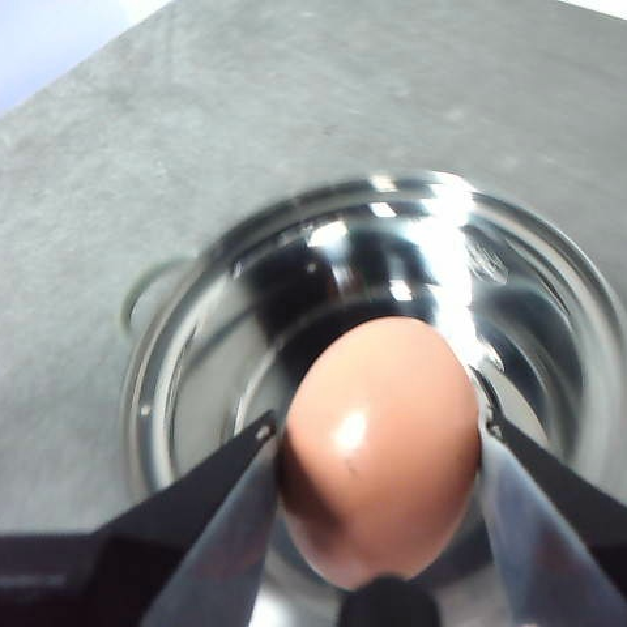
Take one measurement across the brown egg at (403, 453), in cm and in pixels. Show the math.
True size: about 4.0 cm
Opposite edges: (282, 453), (478, 453)
Apparent size = 478 - 282 = 196 px
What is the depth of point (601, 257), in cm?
44.3
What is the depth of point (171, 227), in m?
0.52
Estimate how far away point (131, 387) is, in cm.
28.9
